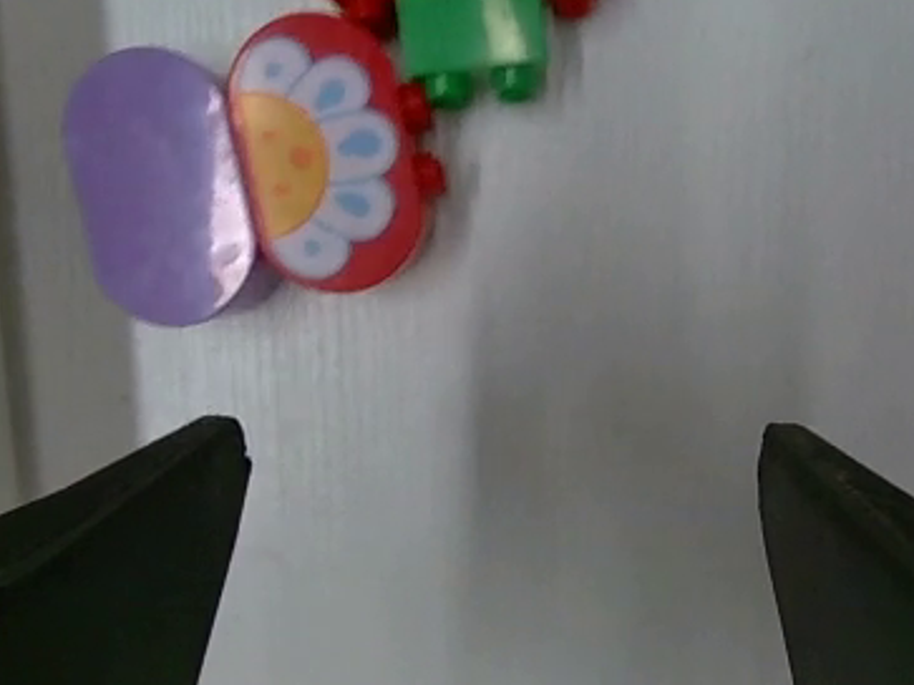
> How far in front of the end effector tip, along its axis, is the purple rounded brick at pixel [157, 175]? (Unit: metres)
The purple rounded brick at pixel [157, 175]: 0.087 m.
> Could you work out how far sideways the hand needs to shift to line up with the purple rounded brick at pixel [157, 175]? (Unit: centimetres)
8.0 cm to the left, approximately.
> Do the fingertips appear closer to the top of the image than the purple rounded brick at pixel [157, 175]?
No.
